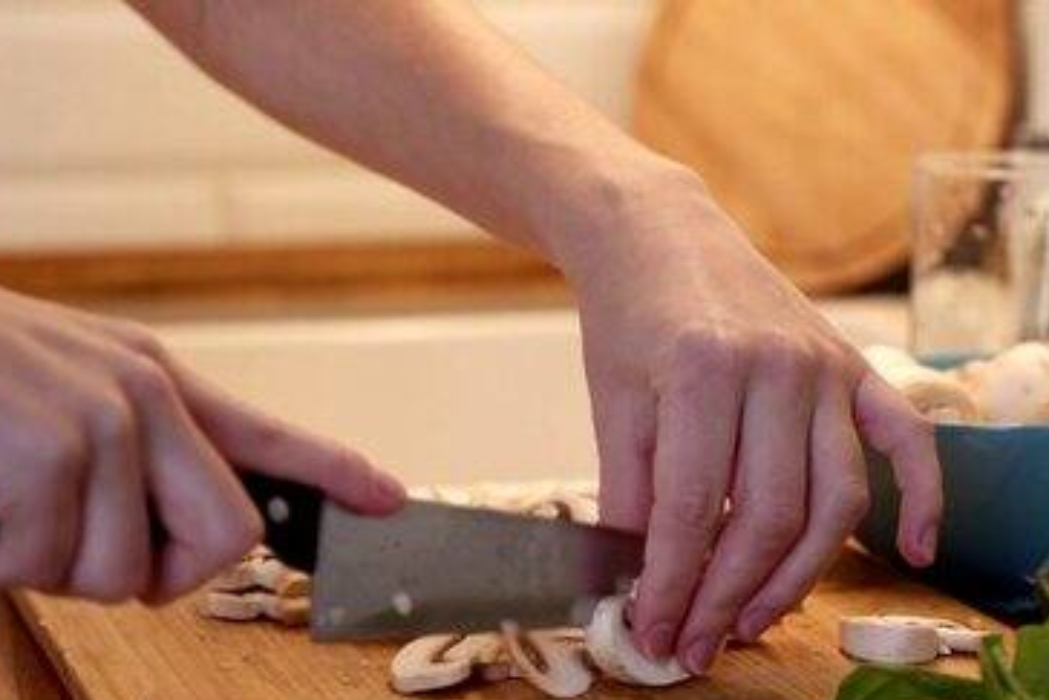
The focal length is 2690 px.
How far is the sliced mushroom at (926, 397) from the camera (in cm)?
120.5
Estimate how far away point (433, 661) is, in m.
1.034
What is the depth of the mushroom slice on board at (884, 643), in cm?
107.8
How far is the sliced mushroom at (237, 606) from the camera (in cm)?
114.5
